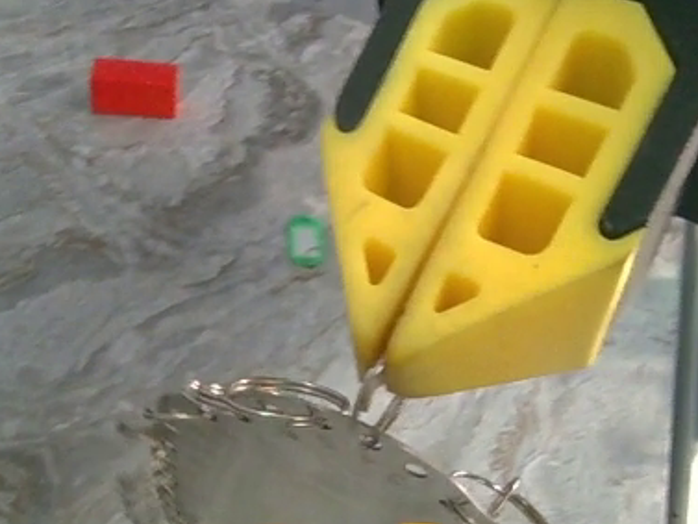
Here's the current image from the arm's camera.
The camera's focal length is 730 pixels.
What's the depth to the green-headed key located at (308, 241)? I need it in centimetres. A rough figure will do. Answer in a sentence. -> The range from the camera to the green-headed key located at (308, 241) is 46 centimetres.
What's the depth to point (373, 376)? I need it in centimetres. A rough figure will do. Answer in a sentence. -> In this image, the depth of point (373, 376) is roughly 11 centimetres.
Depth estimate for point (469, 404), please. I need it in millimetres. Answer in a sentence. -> From the viewpoint of this photo, point (469, 404) is 392 millimetres away.
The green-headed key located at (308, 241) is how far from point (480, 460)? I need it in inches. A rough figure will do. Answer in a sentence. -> The direct distance between point (480, 460) and the green-headed key located at (308, 241) works out to 7 inches.
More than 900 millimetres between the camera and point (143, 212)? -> no
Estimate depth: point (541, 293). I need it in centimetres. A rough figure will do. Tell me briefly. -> Point (541, 293) sits 10 centimetres from the camera.
